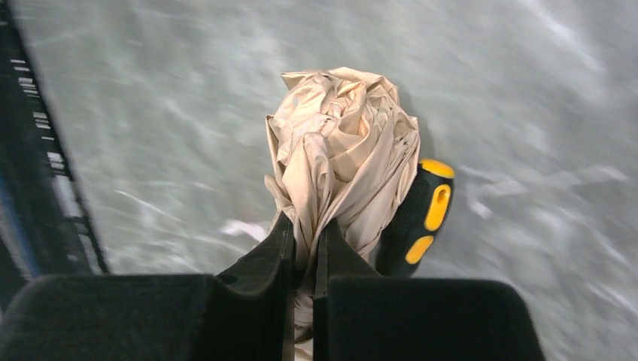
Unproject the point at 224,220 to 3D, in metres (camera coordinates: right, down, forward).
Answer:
(-0.063, 0.026, 0.206)

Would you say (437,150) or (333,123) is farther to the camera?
(437,150)

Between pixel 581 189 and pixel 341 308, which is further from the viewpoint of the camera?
pixel 581 189

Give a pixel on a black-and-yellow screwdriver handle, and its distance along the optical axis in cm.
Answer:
[417, 218], 14.7 cm

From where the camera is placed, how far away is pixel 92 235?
236mm

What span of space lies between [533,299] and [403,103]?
0.12 meters

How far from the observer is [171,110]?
0.650 ft

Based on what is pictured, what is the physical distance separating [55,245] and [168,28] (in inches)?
7.43

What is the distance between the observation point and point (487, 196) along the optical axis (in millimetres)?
165

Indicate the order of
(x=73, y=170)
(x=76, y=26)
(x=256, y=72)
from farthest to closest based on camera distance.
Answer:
(x=73, y=170), (x=76, y=26), (x=256, y=72)

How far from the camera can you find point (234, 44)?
0.18 m

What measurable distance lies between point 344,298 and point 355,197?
0.287 feet

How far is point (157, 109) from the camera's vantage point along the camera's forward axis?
7.88 inches

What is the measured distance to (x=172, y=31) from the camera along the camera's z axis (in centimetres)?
18.7

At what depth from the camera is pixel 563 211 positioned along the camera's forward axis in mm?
158

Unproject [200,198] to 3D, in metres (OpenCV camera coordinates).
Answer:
(-0.079, 0.012, 0.207)

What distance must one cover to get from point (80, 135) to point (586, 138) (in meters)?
0.30

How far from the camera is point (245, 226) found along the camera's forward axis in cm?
20.3

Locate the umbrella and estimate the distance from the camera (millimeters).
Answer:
(341, 144), 118 millimeters
